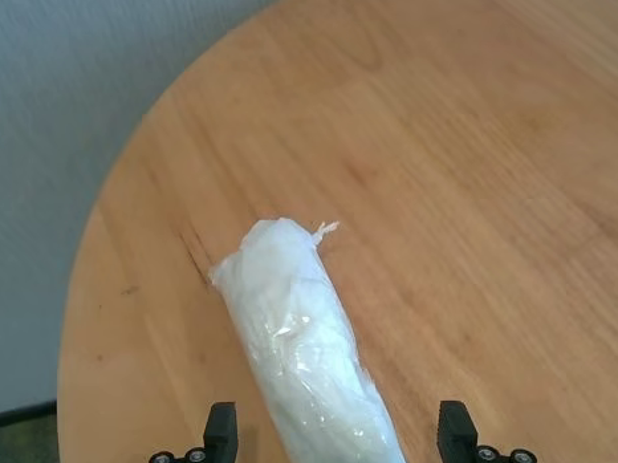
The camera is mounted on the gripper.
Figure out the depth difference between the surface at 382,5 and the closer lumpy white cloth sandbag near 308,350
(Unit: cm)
19.3 centimetres
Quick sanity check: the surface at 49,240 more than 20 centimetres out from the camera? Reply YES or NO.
YES
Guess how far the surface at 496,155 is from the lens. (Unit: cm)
30.2 centimetres
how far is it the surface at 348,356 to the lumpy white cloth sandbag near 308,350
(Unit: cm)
1.6 centimetres
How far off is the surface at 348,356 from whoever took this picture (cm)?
19.7 centimetres
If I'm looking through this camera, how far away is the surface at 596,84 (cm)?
33.0 centimetres
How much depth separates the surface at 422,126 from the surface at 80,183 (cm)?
22.1 centimetres
